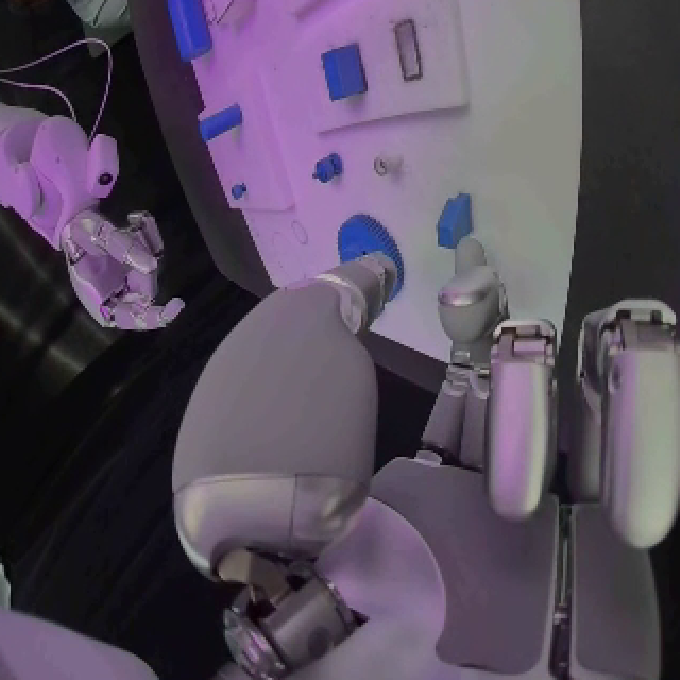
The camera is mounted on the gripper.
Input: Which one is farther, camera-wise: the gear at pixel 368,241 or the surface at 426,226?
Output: gear at pixel 368,241
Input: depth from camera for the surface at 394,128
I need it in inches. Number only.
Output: 5.8
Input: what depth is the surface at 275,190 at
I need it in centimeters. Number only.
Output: 26.0
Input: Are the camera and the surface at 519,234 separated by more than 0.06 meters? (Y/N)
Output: Y
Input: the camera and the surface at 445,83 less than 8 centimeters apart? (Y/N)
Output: N
